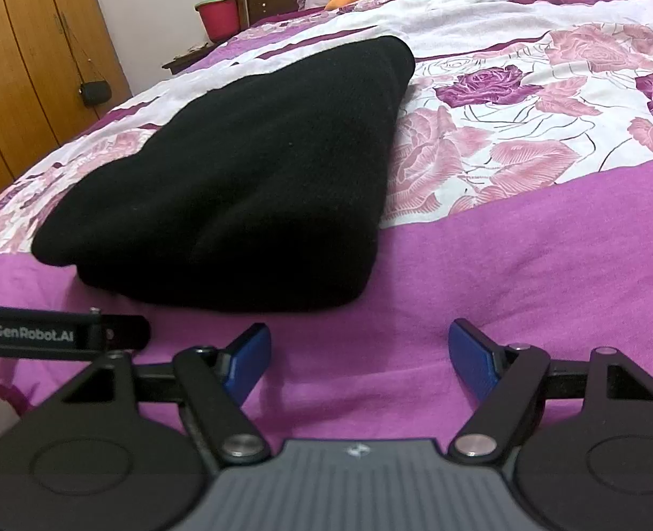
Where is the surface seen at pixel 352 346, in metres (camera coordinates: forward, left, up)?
(0.149, -0.010, -0.031)

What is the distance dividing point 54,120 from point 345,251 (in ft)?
8.207

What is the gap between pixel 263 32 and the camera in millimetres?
1433

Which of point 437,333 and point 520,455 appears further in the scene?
point 437,333

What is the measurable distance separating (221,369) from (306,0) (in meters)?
2.122

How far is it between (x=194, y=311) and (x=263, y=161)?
3.09 inches

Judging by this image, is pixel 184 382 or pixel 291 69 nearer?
pixel 184 382

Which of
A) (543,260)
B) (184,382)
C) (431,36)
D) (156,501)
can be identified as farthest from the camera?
(431,36)

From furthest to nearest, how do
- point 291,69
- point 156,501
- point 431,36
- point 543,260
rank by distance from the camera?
point 431,36 → point 291,69 → point 543,260 → point 156,501

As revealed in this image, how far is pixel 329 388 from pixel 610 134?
0.634ft

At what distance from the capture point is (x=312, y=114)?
16.2cm

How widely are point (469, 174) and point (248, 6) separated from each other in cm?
223.2

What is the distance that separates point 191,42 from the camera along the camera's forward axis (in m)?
2.177

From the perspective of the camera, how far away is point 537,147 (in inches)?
7.17

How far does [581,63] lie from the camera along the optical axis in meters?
0.238

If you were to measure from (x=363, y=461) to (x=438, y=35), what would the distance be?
49.2cm

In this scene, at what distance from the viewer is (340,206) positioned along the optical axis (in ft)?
0.442

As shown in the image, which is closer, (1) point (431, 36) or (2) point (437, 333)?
(2) point (437, 333)

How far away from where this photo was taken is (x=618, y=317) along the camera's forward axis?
0.368 ft

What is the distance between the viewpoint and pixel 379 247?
176 millimetres

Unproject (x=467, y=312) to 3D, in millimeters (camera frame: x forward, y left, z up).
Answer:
(144, -53, -18)

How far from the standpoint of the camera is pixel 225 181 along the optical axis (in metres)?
0.152

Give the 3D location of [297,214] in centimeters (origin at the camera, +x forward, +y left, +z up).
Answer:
(13.4, 1.0, 1.7)
